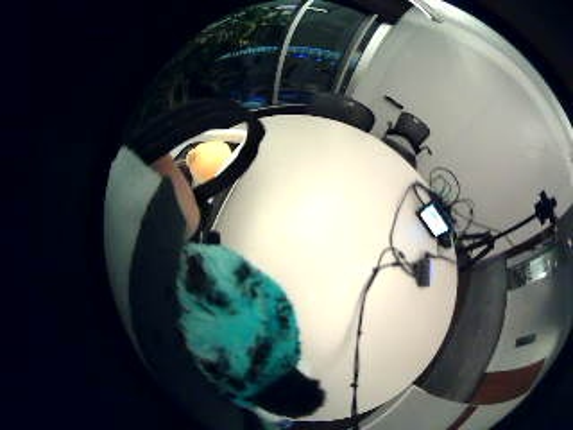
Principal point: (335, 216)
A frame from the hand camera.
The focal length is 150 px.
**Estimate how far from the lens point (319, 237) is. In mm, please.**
Around 366mm.

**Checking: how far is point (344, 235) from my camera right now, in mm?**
Around 387mm.

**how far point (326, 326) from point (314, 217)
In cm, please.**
Around 27.3cm.

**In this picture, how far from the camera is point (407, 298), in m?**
Around 0.348m.

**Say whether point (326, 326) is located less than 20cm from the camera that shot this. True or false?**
False.

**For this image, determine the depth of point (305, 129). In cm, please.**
Around 55.9cm.

